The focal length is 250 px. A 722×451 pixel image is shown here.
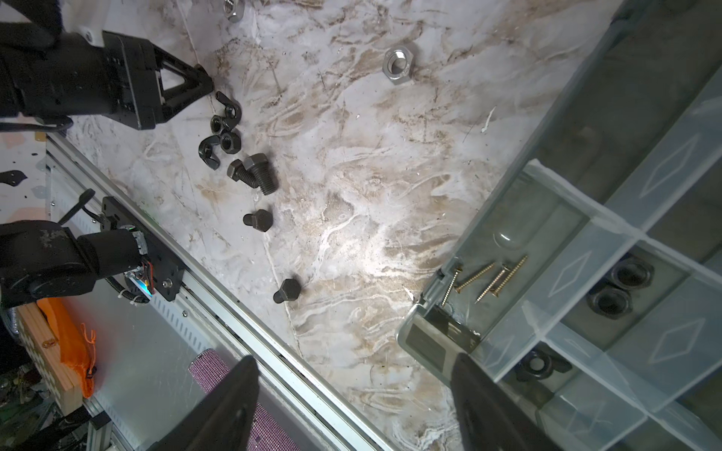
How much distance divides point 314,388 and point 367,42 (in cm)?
35.8

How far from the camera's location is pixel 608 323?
188 millimetres

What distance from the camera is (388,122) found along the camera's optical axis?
0.229 m

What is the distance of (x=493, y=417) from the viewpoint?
68mm

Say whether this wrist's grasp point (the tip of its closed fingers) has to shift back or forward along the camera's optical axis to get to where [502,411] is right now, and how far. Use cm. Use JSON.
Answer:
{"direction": "back", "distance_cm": 2.8}

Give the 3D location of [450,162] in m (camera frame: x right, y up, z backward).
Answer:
(0.079, 0.048, -0.214)

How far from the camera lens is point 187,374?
41.8cm

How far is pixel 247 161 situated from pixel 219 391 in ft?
0.770

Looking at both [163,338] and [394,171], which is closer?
[394,171]

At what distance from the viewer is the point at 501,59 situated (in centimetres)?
18.9

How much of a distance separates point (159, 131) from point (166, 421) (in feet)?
1.597

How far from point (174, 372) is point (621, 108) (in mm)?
634

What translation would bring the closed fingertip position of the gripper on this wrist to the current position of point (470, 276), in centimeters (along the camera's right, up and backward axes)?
(10.1, 0.8, -12.7)

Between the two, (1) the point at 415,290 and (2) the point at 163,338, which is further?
(2) the point at 163,338

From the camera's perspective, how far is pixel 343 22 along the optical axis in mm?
230

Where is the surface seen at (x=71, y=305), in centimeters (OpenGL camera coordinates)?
(-63.1, -16.8, -56.2)

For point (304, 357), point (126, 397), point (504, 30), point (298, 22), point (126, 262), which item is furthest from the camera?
point (126, 397)

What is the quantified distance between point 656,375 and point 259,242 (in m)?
0.369

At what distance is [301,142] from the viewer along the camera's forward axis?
10.55 inches

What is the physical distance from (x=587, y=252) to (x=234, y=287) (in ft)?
1.203

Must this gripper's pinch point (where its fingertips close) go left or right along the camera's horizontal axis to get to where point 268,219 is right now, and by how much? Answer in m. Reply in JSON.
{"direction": "left", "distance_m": 0.100}

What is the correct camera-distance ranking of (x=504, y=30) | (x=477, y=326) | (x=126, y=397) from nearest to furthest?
(x=504, y=30) < (x=477, y=326) < (x=126, y=397)

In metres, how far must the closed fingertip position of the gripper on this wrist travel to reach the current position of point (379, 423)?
0.248

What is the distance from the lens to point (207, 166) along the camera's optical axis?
1.078ft

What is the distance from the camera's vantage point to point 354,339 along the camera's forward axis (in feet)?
0.920

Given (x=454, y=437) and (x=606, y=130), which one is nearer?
(x=606, y=130)

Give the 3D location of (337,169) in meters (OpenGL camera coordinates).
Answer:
(-0.019, 0.051, -0.256)
